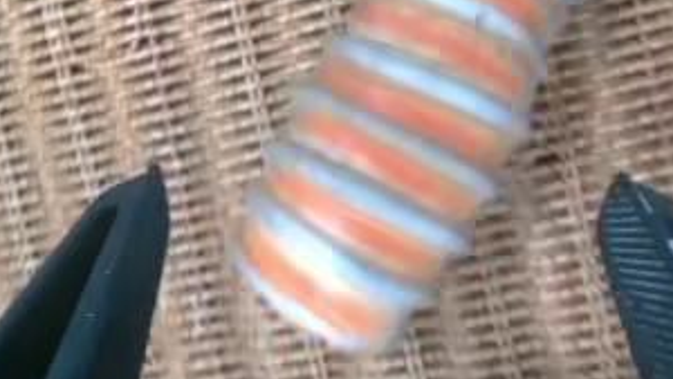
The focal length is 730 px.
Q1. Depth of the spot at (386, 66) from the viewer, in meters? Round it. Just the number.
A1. 0.19

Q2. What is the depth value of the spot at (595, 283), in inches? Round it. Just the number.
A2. 9

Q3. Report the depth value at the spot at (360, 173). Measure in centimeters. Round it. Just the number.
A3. 19

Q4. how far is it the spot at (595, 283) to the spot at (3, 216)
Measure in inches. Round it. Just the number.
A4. 8

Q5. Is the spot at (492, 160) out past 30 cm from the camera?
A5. No.

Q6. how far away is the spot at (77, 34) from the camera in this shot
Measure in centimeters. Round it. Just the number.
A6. 24

